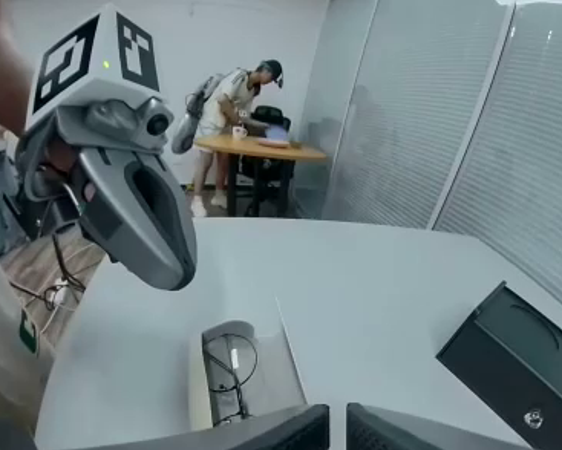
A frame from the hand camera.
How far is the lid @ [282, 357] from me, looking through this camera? 208 mm.
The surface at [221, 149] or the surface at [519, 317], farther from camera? The surface at [221, 149].
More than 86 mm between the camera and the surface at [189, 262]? Yes.
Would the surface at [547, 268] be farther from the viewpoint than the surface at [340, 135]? No.
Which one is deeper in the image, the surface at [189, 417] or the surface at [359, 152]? The surface at [359, 152].
